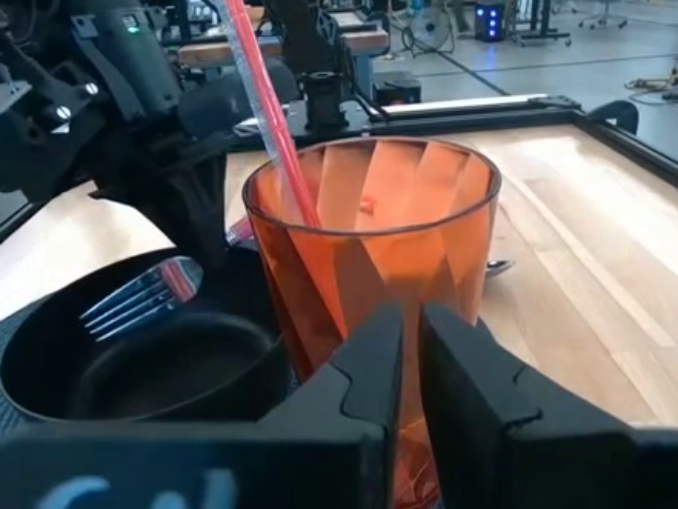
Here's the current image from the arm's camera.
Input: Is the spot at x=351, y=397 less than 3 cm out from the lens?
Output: no
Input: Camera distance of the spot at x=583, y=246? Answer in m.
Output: The spot at x=583, y=246 sits about 0.443 m away.
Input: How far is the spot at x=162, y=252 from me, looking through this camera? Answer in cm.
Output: 34.5 cm from the camera.
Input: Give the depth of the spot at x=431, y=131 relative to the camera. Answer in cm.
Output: 77.5 cm from the camera.
